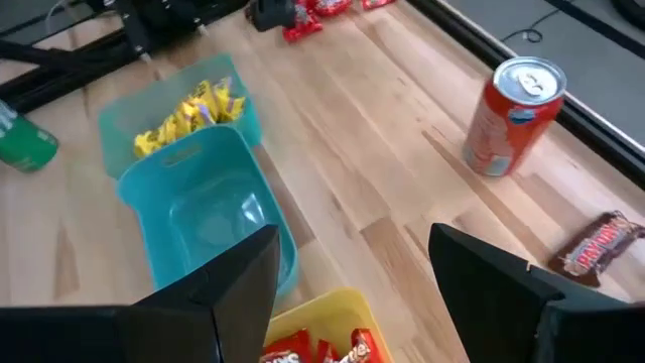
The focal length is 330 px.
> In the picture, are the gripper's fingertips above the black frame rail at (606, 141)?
no
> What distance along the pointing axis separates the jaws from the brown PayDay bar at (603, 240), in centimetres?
17.4 cm
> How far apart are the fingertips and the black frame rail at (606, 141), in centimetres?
39.2 cm
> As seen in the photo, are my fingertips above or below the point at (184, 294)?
above
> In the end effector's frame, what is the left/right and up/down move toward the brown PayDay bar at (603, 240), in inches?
right 9.9 in; down 4.2 in
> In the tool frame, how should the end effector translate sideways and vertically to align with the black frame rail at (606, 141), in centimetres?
right 29.6 cm; down 2.9 cm
